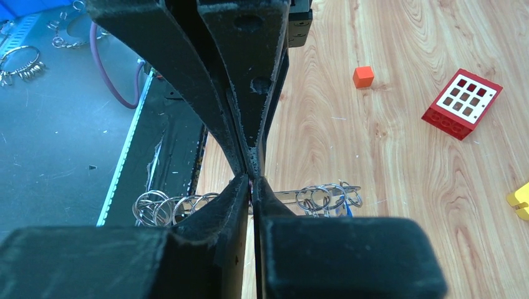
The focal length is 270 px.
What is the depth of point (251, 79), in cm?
9.2
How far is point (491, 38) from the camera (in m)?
0.48
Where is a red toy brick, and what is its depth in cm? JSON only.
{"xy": [458, 109], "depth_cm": 38.2}
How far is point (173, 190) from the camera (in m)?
0.40
